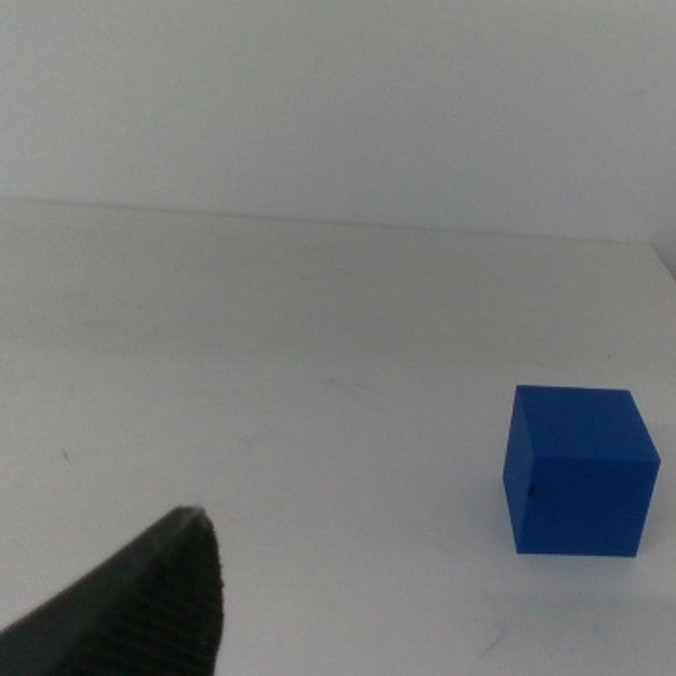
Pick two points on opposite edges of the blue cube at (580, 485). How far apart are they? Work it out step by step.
True size ≈ 6.8 cm
Endpoints: (578, 554), (585, 389)
Apparent size = sqrt((585 - 578)^2 + (554 - 389)^2) = 165 px
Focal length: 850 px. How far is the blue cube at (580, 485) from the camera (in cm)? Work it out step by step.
Depth = focal length * true size / apparent size = 850 * 6.8 / 165 = 35.0 cm
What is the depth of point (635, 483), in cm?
32.6
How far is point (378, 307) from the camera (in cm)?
52.8
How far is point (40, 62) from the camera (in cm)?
57.7
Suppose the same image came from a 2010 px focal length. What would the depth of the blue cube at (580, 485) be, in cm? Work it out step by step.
Depth = focal length * true size / apparent size = 2010 * 6.8 / 165 = 82.8 cm
